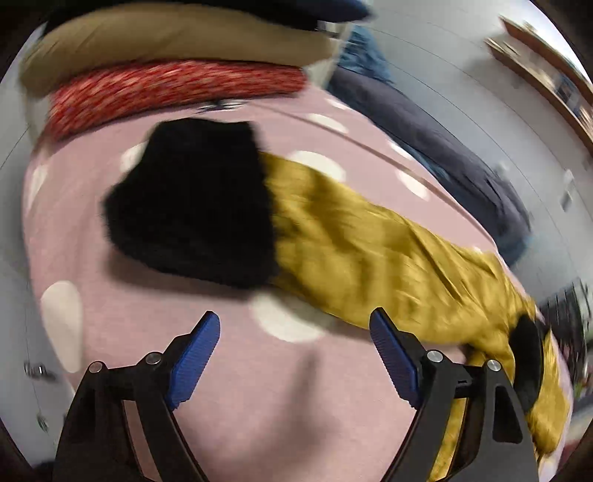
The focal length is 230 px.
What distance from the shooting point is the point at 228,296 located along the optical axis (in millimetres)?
146

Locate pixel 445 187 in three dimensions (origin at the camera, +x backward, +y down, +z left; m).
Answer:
(-0.795, -0.259, -0.640)

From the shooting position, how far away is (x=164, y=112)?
0.25 metres

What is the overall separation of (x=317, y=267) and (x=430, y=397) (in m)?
0.12

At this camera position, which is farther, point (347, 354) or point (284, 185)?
point (284, 185)

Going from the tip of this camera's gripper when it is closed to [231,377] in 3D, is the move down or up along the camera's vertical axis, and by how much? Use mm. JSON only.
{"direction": "down", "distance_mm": 42}

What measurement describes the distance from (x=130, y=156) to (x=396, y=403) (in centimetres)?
34.2

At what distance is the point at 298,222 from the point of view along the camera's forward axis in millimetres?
169

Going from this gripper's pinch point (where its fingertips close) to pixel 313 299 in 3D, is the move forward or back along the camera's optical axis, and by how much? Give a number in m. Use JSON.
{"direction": "forward", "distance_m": 0.026}

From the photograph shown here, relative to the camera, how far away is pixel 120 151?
0.18m

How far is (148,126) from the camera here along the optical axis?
0.22 meters

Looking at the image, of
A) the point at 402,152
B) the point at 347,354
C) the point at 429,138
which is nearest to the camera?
the point at 347,354

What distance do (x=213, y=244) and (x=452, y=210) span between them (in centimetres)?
46.8

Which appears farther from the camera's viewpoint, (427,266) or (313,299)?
(427,266)

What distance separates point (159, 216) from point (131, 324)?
71 mm

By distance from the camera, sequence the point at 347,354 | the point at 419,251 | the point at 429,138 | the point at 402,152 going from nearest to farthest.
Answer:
1. the point at 347,354
2. the point at 419,251
3. the point at 402,152
4. the point at 429,138

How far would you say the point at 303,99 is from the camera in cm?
40.5

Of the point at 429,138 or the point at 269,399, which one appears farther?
the point at 429,138

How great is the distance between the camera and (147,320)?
11.6 centimetres

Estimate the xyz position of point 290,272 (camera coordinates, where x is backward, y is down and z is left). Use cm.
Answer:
(-15.7, 1.6, 0.4)

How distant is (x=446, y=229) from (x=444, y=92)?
1.65 m

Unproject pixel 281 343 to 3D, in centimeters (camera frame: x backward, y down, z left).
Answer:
(-13.9, 6.2, 0.9)

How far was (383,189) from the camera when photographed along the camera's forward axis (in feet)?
0.98

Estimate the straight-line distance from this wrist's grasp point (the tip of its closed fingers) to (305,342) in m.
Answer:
0.03

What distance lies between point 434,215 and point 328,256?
0.915 feet

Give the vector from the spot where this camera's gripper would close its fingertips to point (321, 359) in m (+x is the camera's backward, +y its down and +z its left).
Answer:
(-0.011, 0.041, -0.018)

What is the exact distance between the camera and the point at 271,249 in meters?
0.14
